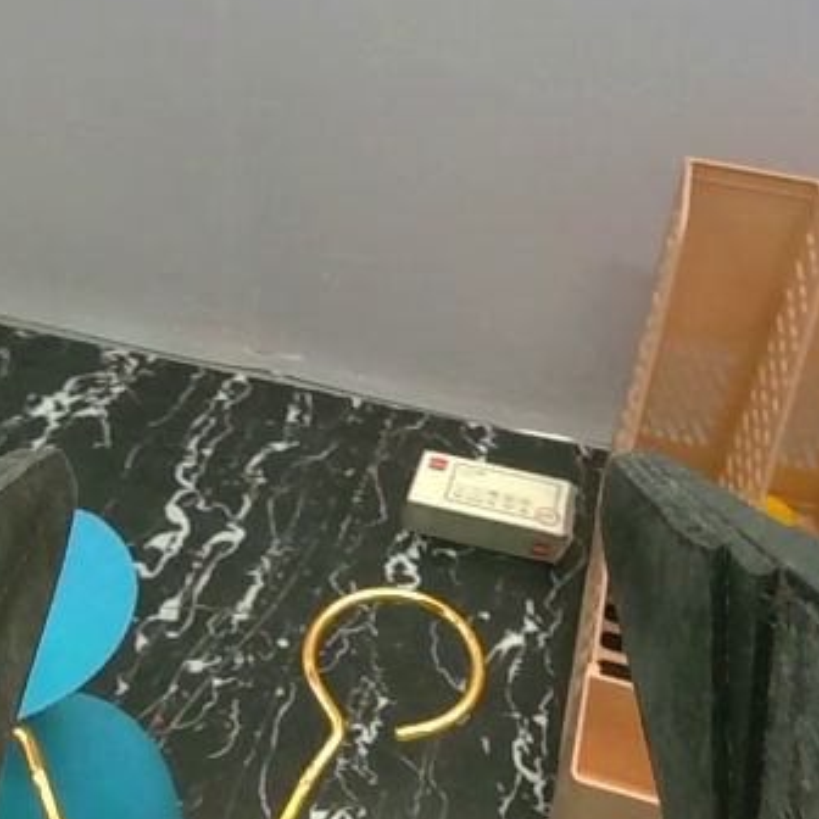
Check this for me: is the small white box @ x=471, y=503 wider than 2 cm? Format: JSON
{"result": true}
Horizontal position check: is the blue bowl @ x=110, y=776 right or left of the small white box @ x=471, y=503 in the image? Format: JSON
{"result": "left"}
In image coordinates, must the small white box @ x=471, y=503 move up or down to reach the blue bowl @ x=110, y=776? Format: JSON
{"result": "down"}
